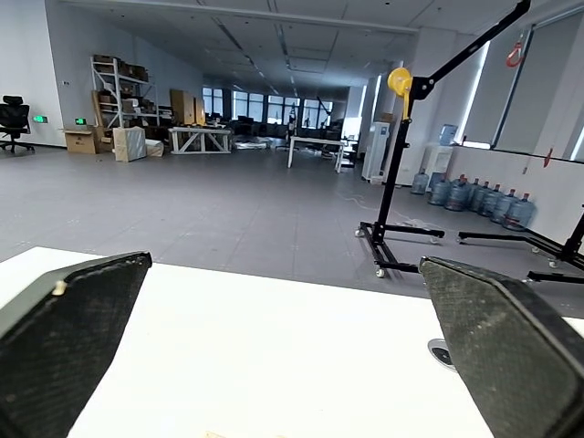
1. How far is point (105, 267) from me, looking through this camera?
73 mm.
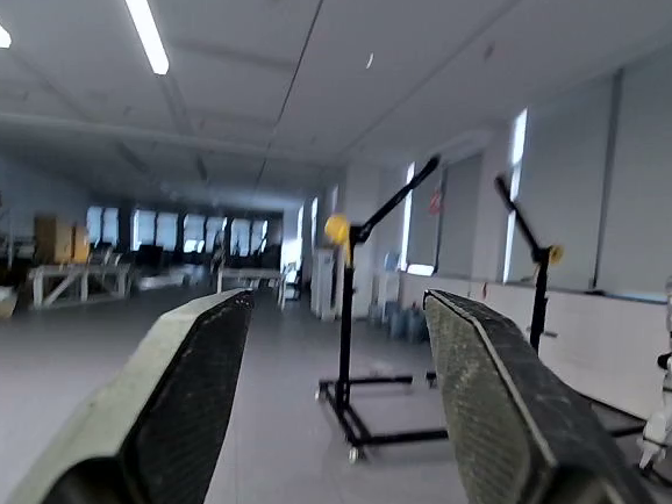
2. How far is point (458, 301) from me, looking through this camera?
79 mm.
